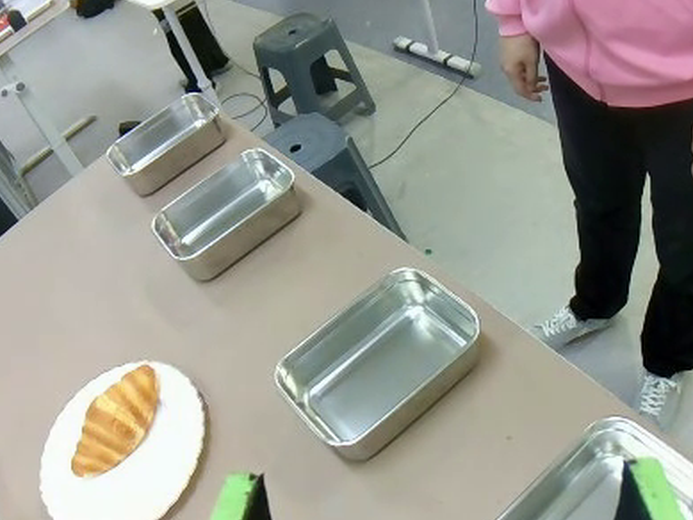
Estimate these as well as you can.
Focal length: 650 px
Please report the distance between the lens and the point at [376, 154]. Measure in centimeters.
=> About 237.3 cm from the camera.
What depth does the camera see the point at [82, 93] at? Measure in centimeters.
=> Roughly 355.8 cm.
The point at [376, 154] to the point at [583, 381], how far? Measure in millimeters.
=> Just about 1879 mm.
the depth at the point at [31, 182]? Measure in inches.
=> It's about 122.6 in away.
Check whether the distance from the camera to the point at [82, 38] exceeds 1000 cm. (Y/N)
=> N
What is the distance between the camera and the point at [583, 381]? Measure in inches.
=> Close to 22.3 in.
